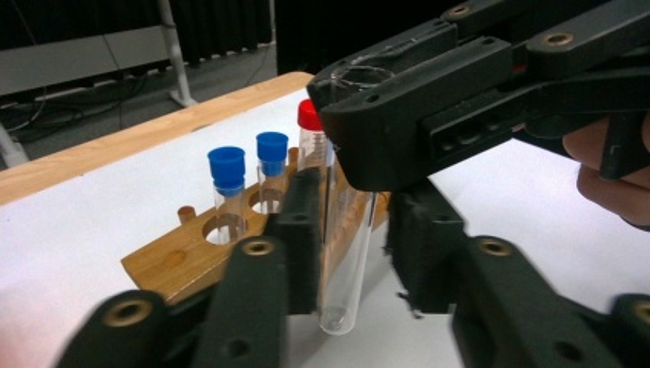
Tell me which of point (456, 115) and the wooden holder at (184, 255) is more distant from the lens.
the wooden holder at (184, 255)

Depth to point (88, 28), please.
around 1.59 m

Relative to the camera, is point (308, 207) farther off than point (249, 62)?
no

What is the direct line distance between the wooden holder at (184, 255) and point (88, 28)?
around 1.95 m

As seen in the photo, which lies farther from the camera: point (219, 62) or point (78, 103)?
point (219, 62)

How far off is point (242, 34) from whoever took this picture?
around 2.32 m

